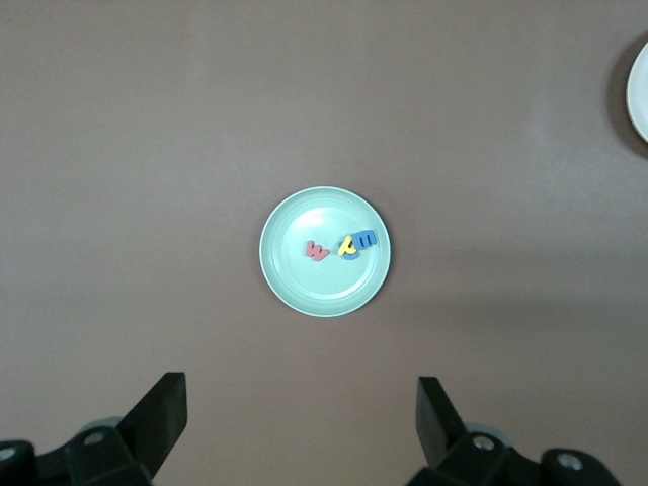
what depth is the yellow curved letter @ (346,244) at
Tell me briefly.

About 23.6 inches from the camera.

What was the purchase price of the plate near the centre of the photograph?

The purchase price of the plate cannot be determined from the photograph.

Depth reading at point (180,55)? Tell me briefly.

It's roughly 24.2 inches from the lens.

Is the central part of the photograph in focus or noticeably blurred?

Reasonably in focus.

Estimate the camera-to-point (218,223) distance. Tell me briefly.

About 24.9 inches from the camera.

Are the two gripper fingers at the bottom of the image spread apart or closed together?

The two gripper fingers are spread apart.

